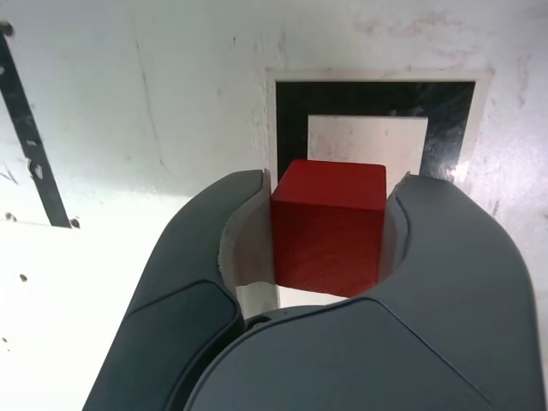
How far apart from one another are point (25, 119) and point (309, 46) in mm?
201

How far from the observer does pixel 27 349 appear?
365mm

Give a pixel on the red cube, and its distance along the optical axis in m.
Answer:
[328, 224], 0.109 m

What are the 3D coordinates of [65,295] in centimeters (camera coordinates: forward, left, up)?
(30.6, 19.1, -8.3)

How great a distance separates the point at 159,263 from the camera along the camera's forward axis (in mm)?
80

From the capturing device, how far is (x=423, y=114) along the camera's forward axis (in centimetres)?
16.9

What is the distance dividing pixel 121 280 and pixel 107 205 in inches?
2.79

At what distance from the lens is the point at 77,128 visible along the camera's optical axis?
8.77 inches

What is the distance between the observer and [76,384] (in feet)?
1.217

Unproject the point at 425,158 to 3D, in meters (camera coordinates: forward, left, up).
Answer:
(0.178, -0.083, 0.025)

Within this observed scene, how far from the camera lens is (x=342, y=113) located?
17.9 centimetres

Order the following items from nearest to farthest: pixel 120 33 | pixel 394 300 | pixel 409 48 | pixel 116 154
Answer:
1. pixel 394 300
2. pixel 409 48
3. pixel 120 33
4. pixel 116 154

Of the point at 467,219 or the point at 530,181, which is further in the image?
the point at 530,181

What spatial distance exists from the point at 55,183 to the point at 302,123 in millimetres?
193

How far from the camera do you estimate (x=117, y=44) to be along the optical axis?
191mm

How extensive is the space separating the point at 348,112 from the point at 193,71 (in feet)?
0.295

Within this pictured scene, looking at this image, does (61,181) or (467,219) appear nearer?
(467,219)

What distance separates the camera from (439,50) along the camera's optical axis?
156 millimetres
